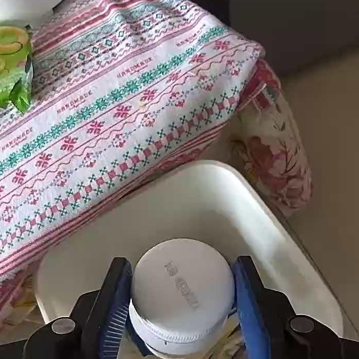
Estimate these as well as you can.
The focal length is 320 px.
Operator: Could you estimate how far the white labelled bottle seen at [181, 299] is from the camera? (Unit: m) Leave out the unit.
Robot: 0.108
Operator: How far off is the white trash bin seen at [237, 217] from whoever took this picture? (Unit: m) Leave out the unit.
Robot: 0.326
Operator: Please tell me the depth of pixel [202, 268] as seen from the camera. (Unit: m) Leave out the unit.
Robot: 0.113
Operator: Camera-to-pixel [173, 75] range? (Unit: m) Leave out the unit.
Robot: 0.287
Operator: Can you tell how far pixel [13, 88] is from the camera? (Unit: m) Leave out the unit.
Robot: 0.296
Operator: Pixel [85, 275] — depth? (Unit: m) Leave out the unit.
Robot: 0.324
